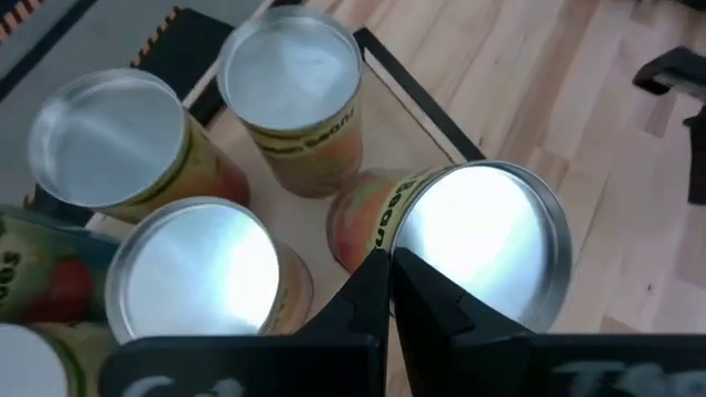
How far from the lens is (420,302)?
7.4 cm

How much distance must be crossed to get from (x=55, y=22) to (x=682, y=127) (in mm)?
2138

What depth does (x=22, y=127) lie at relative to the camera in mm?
1387

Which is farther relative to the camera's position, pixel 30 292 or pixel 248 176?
pixel 248 176

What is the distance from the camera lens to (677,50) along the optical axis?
0.945ft

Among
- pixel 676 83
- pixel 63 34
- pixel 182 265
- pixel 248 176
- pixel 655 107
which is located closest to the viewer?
pixel 182 265

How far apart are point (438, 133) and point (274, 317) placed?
186 mm

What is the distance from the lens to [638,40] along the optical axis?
1.541ft

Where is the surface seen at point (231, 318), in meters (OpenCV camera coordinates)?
(-0.049, 0.045, 0.139)

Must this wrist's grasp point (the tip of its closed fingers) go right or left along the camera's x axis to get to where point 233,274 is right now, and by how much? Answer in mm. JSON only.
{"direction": "left", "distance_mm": 60}

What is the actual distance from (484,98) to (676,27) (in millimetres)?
290

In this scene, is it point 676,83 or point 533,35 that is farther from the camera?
point 533,35

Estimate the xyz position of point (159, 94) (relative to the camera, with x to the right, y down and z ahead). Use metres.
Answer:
(-0.093, -0.051, 0.167)

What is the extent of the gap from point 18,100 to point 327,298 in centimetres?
185.1

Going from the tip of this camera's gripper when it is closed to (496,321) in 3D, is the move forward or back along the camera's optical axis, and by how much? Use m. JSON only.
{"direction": "back", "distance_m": 0.047}

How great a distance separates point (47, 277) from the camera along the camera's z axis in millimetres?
172

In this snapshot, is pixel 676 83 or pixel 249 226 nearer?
pixel 249 226

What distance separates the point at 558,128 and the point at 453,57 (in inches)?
6.21

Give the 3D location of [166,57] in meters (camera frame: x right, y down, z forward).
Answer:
(-0.792, -0.600, 1.473)

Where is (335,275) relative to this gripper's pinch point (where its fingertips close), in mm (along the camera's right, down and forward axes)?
(-24, 29, 128)

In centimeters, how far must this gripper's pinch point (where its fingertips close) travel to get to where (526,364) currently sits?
7.3

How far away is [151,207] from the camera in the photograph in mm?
166

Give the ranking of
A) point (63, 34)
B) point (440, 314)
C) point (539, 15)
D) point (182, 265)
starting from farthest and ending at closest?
point (63, 34), point (539, 15), point (182, 265), point (440, 314)

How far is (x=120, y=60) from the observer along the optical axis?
57.95 inches

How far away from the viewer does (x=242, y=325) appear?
0.454 feet

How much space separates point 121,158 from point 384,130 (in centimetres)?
17.1

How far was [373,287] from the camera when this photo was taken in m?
0.077
